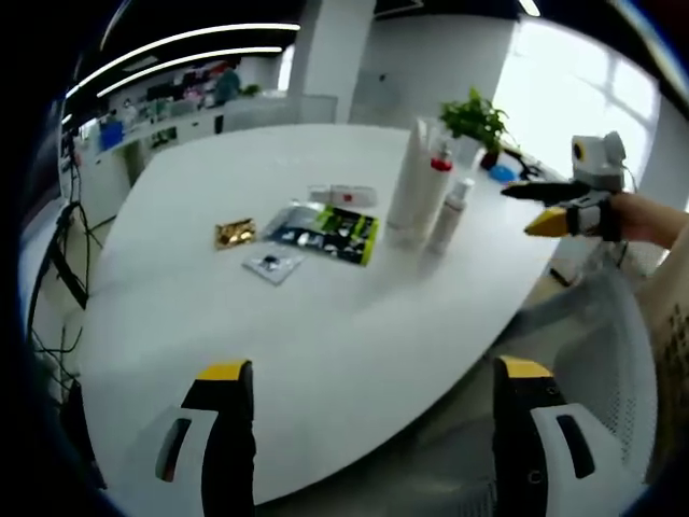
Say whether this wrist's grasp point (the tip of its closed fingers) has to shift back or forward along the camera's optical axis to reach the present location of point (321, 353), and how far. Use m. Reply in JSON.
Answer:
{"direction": "forward", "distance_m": 0.072}

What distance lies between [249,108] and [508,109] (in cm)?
229.1

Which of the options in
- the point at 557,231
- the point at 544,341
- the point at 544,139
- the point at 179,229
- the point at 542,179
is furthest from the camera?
the point at 544,139

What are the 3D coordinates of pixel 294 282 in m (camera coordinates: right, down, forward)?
(-0.082, 0.020, 0.251)

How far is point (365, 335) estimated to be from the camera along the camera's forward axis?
0.219 m

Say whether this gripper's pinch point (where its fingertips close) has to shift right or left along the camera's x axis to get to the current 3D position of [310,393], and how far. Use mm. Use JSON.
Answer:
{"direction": "left", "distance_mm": 44}

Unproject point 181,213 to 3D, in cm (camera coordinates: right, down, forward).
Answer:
(-33.6, -9.3, 30.6)

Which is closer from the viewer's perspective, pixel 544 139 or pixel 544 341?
pixel 544 341

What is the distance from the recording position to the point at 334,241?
1.020 ft

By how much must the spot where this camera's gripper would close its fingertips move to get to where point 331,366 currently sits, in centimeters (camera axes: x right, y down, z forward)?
(-2.9, 4.0, 6.4)

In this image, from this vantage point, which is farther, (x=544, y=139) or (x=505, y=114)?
(x=544, y=139)

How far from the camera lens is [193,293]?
0.207 meters

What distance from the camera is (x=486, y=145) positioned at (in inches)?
33.95

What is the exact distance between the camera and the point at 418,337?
0.226 metres

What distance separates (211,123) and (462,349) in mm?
2388

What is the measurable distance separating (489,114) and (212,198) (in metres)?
1.120

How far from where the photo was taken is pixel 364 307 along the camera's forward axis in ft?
0.800

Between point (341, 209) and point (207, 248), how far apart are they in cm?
22.4

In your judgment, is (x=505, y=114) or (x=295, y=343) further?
(x=505, y=114)

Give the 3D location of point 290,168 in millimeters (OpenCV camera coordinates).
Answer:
(-182, -230, 492)

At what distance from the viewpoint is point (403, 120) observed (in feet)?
8.312

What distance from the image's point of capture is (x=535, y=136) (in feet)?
4.896

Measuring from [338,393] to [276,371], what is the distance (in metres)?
0.058

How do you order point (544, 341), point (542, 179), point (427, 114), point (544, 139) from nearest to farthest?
point (544, 341), point (542, 179), point (544, 139), point (427, 114)

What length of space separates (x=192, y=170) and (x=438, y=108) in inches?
105.17

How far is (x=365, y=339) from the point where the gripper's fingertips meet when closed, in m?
0.094

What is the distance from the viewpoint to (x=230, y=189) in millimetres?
388
